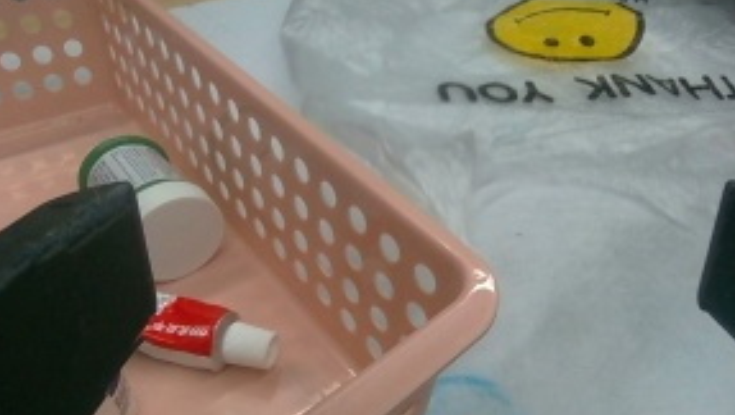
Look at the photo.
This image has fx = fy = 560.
* **viewer distance to the red-and-white tube located at column 195, row 336:** 19.5 cm
* **the red-and-white tube located at column 195, row 336 / the white jar located at column 160, row 203 distance:** 5.2 cm
* **the white jar located at column 160, row 203 observed depth:** 21.2 cm
* **Euclidean point column 331, row 55–point column 662, row 111:** 22.7 cm
* **point column 96, row 96 vs point column 62, row 295 nearer:** Point column 62, row 295
* **nearer of point column 183, row 167 and point column 216, row 411:** Point column 216, row 411
* **point column 662, row 111 distance from viewpoint:** 36.3 cm
